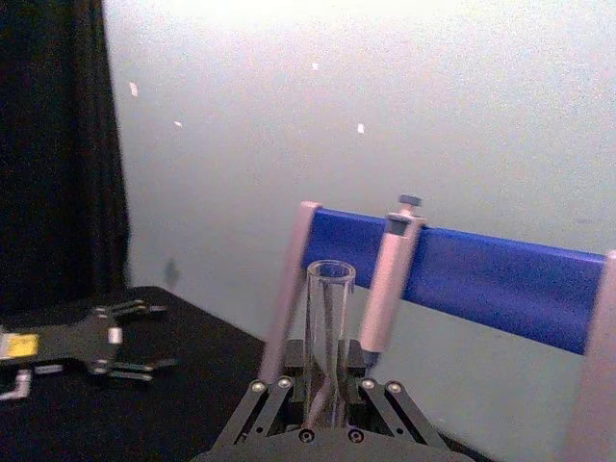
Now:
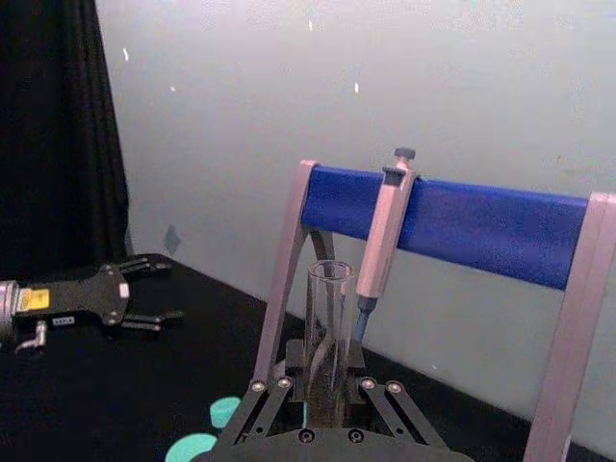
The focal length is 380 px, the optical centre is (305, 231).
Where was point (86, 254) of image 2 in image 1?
[83, 285]
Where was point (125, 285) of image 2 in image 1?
[116, 329]
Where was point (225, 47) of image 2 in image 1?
[231, 86]
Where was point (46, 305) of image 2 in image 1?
[31, 352]
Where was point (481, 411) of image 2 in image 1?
out of view
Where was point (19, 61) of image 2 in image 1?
[31, 95]
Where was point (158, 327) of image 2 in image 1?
[148, 377]
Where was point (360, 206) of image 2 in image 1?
[363, 252]
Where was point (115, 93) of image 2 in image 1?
[121, 127]
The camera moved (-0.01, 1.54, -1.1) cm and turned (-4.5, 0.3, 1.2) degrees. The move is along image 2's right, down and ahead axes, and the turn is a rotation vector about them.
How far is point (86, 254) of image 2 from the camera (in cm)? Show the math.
Match in image 1: (83, 285)
Lens distortion: small
With the camera's turn undone = (83, 285) rotated by (4.5, -0.3, -1.2) degrees = (83, 260)
Disparity in y = 260 − 254 = 6 px, too small to triangulate
Estimated depth ≈ 101.3 cm
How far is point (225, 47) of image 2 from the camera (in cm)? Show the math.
Match in image 1: (231, 86)
Lens distortion: small
With the camera's turn undone = (231, 86) rotated by (4.5, -0.3, -1.2) degrees = (223, 52)
Disparity in y = 52 − 47 = 5 px, too small to triangulate
Estimated depth ≈ 64.3 cm
